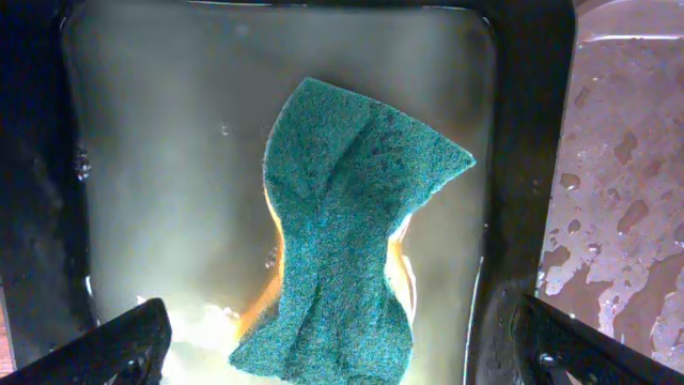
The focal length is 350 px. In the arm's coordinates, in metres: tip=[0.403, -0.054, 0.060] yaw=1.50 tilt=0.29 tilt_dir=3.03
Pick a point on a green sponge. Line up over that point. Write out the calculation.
Green sponge: pixel (342, 235)
Going straight down, the gripper lands at: (339, 268)
Offset right in the picture ≈ 0.000 m
Offset up in the picture ≈ 0.012 m
Picture right, in the arm's axes = (cos(yaw), sin(yaw)) = (cos(1.50), sin(1.50)) = (0.071, 0.997)
Picture up, in the arm's axes = (-sin(yaw), cos(yaw)) = (-0.997, 0.071)
Move = offset right * picture right + offset up * picture up = 0.000 * (0.071, 0.997) + 0.012 * (-0.997, 0.071) = (-0.012, 0.001) m
Goal = tip + move = (0.403, -0.054) + (-0.012, 0.001) = (0.391, -0.053) m
Length of the move = sqrt((-0.012)^2 + 0.001^2) = 0.012 m
Lined up to begin with (within 0.02 m)? 0.012 < 0.02, so yes
